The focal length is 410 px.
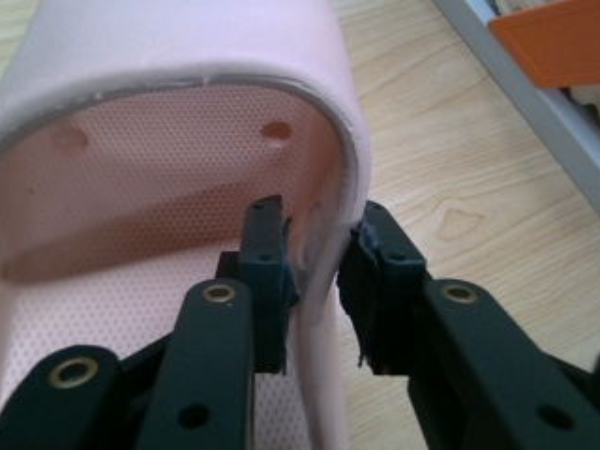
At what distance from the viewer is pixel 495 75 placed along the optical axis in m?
0.187

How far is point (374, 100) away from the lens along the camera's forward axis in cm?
17.2

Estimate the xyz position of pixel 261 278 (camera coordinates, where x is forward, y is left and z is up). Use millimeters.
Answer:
(77, 7, -10)

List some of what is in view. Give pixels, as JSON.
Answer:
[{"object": "pink slipper", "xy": [156, 141]}]

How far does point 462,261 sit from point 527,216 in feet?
0.120

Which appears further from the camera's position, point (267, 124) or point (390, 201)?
point (390, 201)

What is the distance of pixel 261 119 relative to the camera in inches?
5.00

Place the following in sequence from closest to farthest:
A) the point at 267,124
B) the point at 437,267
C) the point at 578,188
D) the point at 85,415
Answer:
the point at 85,415
the point at 267,124
the point at 437,267
the point at 578,188

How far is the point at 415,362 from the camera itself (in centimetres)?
7.6

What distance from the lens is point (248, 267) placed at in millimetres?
77

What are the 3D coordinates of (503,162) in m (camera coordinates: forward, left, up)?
(0.173, -0.083, 0.026)

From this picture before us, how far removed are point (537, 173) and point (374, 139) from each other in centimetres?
7.0

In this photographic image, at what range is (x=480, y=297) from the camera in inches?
2.88

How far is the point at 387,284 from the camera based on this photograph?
0.077m

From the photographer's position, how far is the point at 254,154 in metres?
0.134

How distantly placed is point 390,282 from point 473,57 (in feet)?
0.517

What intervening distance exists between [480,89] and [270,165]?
112 millimetres

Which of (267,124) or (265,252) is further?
(267,124)
